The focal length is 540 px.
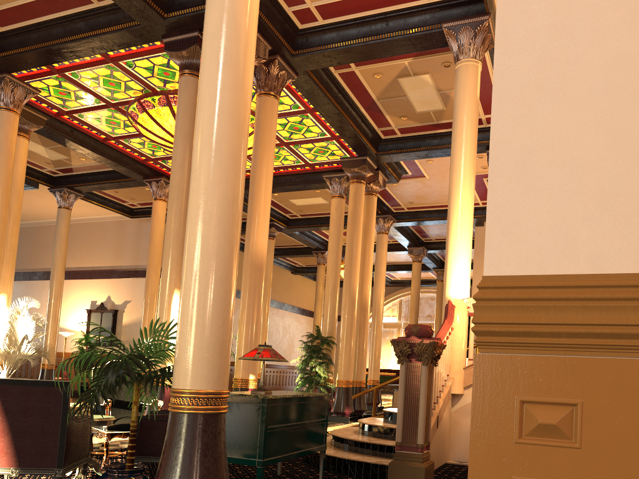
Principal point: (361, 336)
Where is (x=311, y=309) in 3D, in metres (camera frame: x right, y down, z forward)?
(-2.78, -1.46, 29.27)

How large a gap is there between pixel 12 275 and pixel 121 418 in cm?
656

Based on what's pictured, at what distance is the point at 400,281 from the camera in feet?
94.8

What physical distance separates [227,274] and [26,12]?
768 centimetres

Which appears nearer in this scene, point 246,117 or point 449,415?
point 246,117

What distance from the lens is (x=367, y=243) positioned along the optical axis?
12.9m

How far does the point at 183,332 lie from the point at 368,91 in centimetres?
791

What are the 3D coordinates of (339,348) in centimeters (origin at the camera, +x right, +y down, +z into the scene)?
(-49, 27, 1198)

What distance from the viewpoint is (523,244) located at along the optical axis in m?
1.39

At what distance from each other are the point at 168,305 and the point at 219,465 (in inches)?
194

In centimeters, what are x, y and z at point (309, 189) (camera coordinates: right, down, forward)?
(-147, -390, 1445)

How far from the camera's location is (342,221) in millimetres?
13276

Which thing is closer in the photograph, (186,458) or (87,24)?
(186,458)

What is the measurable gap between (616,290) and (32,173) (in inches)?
675

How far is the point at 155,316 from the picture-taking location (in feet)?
46.2

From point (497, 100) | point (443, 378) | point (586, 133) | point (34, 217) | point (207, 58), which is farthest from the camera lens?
point (34, 217)

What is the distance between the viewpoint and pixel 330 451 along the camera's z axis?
241 inches

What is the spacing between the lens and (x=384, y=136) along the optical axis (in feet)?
38.4

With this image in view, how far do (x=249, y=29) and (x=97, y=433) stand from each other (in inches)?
169

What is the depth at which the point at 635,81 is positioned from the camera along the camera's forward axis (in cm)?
133

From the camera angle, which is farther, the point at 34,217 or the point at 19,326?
the point at 34,217

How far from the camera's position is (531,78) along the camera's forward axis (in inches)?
55.9

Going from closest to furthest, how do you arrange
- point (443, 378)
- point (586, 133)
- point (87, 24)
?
point (586, 133) < point (443, 378) < point (87, 24)
